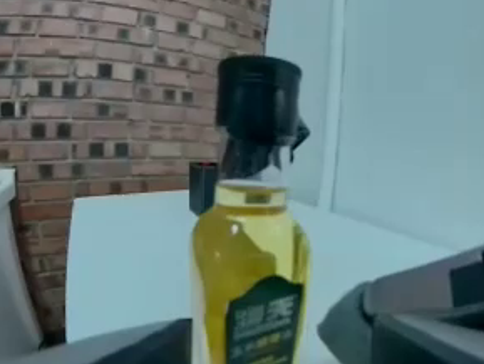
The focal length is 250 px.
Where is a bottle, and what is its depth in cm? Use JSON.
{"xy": [250, 249], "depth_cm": 8.7}
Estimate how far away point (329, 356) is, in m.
0.206
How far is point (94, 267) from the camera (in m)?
0.294
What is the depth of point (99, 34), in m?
0.570
